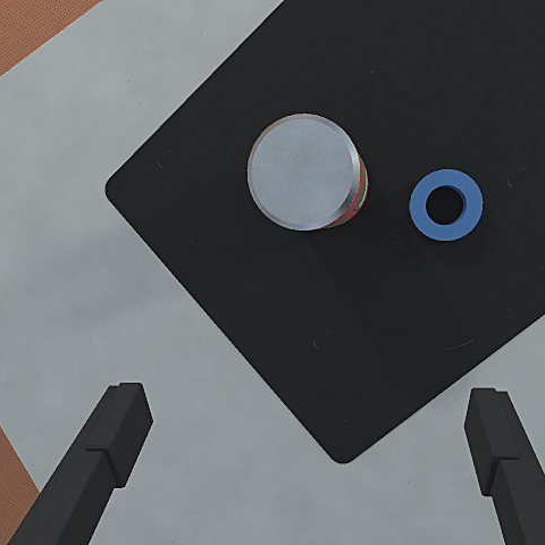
Question: Is the gripper lined up with the can seen at 307,174 to within 35 millimetres? True or false?
Answer: True

Question: 260 millimetres forward along the gripper axis — would that still leave it short of the can seen at 307,174? True or false?
Answer: False

Question: What's the horizontal offset of the roll of tape seen at 468,199 from the tool tip in this view (mm)?
Answer: Right by 109 millimetres

Question: What is the fingertip distance to the point at 321,151 (mm)?
Answer: 205 millimetres

